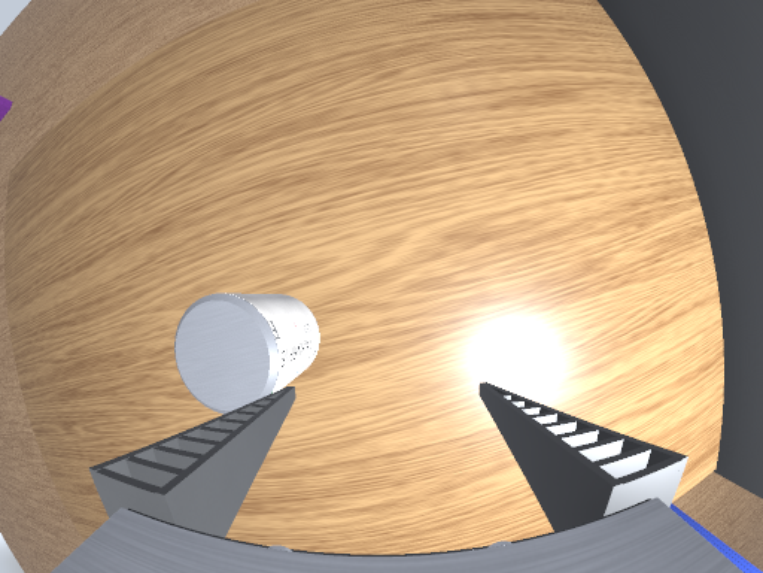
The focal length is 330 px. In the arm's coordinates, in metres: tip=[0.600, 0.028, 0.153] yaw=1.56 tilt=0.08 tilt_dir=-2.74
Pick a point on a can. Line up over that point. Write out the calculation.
Can: at (243, 346)
Where the gripper would land: (391, 345)
Offset right in the picture ≈ -0.081 m
Offset up in the picture ≈ 0.015 m
Picture right, in the arm's axes = (cos(yaw), sin(yaw)) = (cos(1.56), sin(1.56)) = (0.011, 1.000)
Picture up, in the arm's axes = (-sin(yaw), cos(yaw)) = (-1.000, 0.011)
Move = offset right × picture right + offset up × picture up = -0.081 × (0.011, 1.000) + 0.015 × (-1.000, 0.011) = (-0.016, -0.081) m
Target = tip + move = (0.600, 0.028) + (-0.016, -0.081) = (0.584, -0.053) m
Distance to move = √((-0.016)² + (-0.081)²) = 0.083 m
Lined up already (within 0.02 m)? 0.083 ≥ 0.02, so no
